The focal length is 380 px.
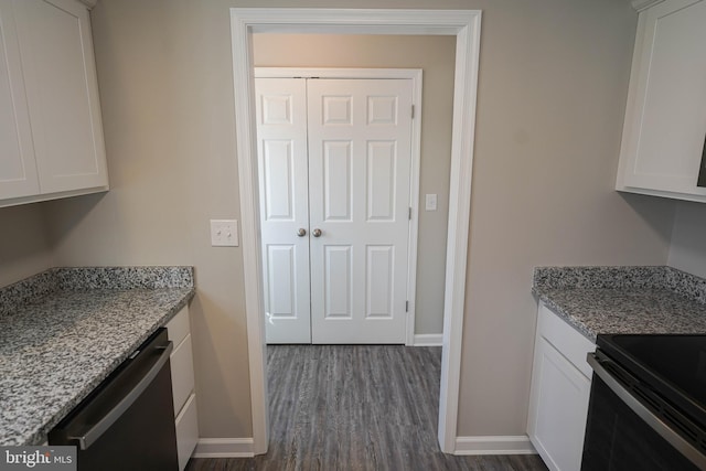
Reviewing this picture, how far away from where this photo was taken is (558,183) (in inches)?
67.6

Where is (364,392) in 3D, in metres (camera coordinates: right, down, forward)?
(0.08, 1.02, 2.46)

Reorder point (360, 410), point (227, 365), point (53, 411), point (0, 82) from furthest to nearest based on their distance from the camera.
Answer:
1. point (360, 410)
2. point (227, 365)
3. point (0, 82)
4. point (53, 411)

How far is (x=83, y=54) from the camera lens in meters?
1.50

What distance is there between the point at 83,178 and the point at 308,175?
1492 millimetres

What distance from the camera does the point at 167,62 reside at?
1.59 m

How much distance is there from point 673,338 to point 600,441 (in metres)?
0.43

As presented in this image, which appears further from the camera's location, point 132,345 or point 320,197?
point 320,197

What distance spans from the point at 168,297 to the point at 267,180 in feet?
4.38

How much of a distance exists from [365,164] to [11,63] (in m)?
1.96

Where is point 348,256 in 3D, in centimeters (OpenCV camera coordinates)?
(-4, 16, 291)

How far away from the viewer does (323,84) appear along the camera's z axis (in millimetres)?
2668

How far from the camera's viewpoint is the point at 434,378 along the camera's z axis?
2.62 meters

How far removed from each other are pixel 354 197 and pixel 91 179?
1.67m

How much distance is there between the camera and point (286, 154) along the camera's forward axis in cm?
275

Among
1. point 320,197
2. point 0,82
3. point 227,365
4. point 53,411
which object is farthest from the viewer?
point 320,197

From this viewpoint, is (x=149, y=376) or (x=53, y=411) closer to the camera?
(x=53, y=411)

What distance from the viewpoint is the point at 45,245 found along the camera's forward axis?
1.71 meters

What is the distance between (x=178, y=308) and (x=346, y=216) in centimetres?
149

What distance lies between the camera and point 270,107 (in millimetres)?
2699

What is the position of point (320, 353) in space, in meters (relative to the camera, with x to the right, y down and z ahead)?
(-0.25, 0.92, 2.95)

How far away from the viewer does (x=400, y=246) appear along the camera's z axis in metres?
2.89

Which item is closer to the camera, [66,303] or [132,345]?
[132,345]
